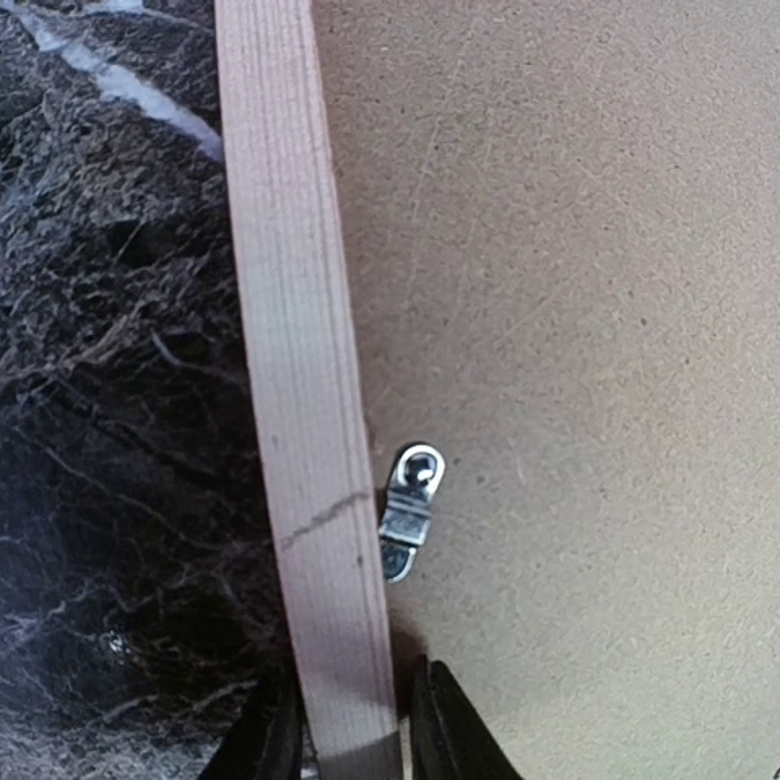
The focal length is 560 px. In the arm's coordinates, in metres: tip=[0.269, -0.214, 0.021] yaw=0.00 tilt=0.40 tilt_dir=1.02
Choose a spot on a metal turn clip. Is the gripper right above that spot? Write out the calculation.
Metal turn clip: at (416, 472)
Going straight down, the gripper lands at: (356, 687)
Error right in the picture ≈ 0.012 m
Error up in the picture ≈ 0.040 m
Picture right, in the arm's axes = (cos(yaw), sin(yaw)) = (cos(0.00), sin(0.00)) = (1.000, 0.000)
Picture up, in the arm's axes = (-sin(yaw), cos(yaw)) = (0.000, 1.000)
Move = error right * picture right + error up * picture up = 0.012 * (1.000, 0.000) + 0.040 * (0.000, 1.000) = (0.012, 0.040) m
Goal = tip + move = (0.269, -0.214) + (0.012, 0.040) = (0.281, -0.174) m
Distance to move = sqrt(0.012^2 + 0.040^2) = 0.042 m
Lined up (within 0.02 m)? 0.042 >= 0.02, so no
